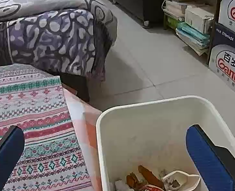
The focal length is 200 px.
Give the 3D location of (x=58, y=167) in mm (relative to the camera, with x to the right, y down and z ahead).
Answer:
(-85, 109, 274)

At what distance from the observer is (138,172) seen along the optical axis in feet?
1.599

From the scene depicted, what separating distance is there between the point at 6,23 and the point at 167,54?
31.34 inches

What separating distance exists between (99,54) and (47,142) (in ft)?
1.246

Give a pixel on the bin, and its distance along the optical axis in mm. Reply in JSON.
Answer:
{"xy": [138, 117], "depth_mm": 382}

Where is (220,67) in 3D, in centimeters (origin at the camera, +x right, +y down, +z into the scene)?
(47.3, -11.8, 82.3)

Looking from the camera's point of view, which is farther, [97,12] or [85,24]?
[97,12]

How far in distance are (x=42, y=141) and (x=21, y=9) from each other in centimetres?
47.0

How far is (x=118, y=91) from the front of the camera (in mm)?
824

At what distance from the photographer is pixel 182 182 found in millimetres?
413

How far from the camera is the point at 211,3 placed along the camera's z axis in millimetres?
1012

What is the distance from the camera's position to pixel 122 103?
770mm

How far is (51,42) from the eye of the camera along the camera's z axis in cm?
54.2

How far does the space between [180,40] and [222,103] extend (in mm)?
561

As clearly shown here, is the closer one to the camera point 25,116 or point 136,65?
point 25,116

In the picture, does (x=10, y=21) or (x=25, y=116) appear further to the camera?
(x=10, y=21)

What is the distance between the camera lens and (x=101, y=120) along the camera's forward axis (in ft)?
1.140

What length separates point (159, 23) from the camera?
1291mm
